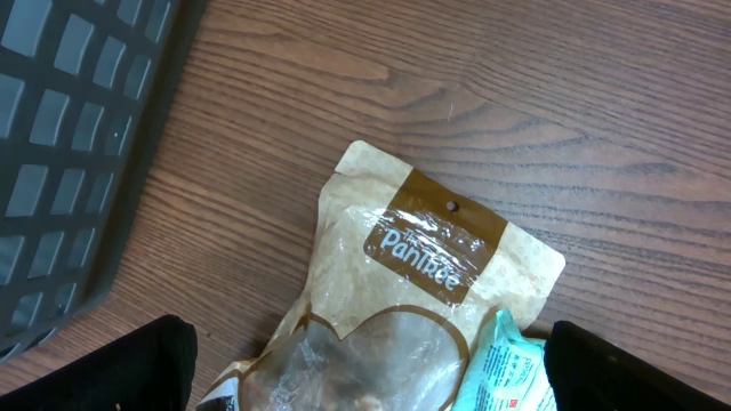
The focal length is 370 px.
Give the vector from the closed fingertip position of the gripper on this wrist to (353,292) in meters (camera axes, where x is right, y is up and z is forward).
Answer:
(-0.007, -0.017, 0.123)

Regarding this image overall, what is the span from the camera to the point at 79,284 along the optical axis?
9.15 inches

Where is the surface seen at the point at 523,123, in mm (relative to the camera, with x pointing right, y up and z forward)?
(101, 53, 237)

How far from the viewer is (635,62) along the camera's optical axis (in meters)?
0.228

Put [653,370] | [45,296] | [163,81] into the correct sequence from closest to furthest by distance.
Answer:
[653,370] → [45,296] → [163,81]

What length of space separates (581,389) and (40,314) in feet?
0.876

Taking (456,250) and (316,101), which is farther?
(316,101)

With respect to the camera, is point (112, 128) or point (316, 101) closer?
point (112, 128)

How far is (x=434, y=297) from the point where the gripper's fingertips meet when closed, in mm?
136

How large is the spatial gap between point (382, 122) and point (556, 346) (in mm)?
187

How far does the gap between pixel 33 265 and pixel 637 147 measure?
0.351 m

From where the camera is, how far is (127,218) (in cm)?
26.3

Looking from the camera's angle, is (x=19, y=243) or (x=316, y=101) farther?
(x=316, y=101)

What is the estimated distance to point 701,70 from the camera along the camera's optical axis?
22.3 centimetres

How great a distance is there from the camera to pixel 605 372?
0.073m

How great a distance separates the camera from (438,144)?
24.4 cm

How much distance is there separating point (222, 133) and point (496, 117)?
0.622ft

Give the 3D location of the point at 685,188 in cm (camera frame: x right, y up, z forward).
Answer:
(19.4, 1.0, 22.3)

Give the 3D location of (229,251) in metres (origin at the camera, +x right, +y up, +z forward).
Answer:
(-0.098, -0.032, 0.264)

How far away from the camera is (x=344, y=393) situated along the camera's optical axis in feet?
0.711

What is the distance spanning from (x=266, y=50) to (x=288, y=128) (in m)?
0.059

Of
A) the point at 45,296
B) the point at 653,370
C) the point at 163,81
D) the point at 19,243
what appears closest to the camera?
the point at 653,370

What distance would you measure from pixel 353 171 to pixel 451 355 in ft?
0.424

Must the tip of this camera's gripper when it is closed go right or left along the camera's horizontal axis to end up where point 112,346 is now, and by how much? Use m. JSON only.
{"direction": "left", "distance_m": 0.050}

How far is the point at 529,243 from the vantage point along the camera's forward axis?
0.231 meters

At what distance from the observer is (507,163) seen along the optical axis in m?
0.238

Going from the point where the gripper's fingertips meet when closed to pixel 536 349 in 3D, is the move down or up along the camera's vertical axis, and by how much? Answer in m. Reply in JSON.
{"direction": "down", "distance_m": 0.045}
